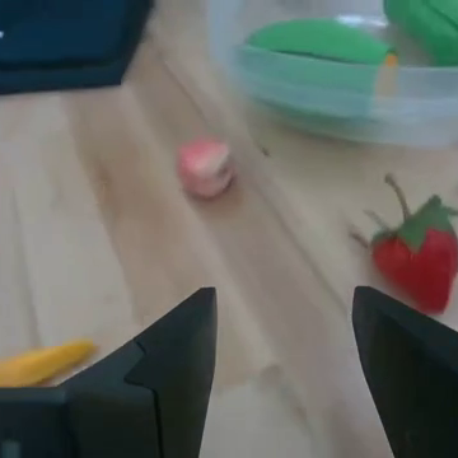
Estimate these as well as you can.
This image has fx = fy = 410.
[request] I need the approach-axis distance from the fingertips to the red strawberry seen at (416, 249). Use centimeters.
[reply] That'd be 4.1 centimeters.
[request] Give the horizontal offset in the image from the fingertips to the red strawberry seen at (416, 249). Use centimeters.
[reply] For the red strawberry seen at (416, 249): 5.1 centimeters to the right.
